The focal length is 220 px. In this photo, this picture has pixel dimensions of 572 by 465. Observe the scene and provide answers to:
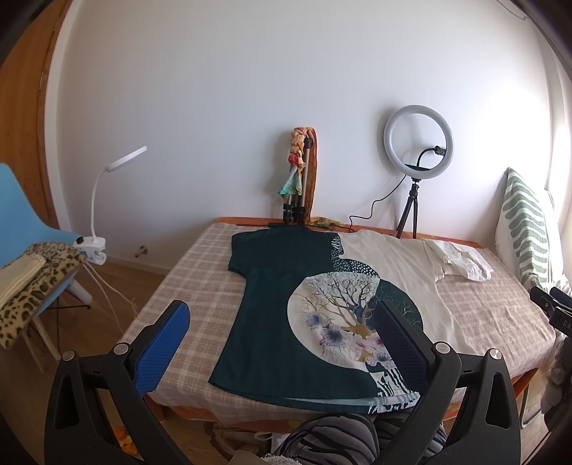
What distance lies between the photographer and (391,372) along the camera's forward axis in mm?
266

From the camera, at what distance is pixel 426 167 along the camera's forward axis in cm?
64.1

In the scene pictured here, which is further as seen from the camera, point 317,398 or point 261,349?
point 261,349

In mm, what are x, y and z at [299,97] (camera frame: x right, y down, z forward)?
(56, -445, 595)

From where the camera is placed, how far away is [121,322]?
69.9 cm

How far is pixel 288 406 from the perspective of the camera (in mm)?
232

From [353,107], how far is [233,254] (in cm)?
58.0

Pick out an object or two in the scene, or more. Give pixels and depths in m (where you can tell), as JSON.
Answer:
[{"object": "T-shirt", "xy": [272, 308], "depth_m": 0.397}, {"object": "scarf", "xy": [297, 170], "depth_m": 0.646}, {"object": "blue chair", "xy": [25, 229]}, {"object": "checked bed cover", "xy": [200, 265], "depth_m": 0.521}, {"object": "folded white garment", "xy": [461, 261], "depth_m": 0.485}, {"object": "clip lamp", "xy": [94, 245], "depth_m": 0.434}]

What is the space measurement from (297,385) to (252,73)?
810 mm

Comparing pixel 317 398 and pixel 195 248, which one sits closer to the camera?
pixel 317 398

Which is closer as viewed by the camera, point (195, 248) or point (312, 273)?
point (312, 273)

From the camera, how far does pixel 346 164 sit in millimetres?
684

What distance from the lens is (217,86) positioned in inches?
23.29

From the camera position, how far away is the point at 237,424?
0.878 ft

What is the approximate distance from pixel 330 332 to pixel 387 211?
1.844 ft

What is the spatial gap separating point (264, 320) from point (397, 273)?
1.178 feet

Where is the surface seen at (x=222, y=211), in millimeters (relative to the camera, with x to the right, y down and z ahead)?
(-222, -96, 808)

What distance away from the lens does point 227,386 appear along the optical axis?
25.3 cm
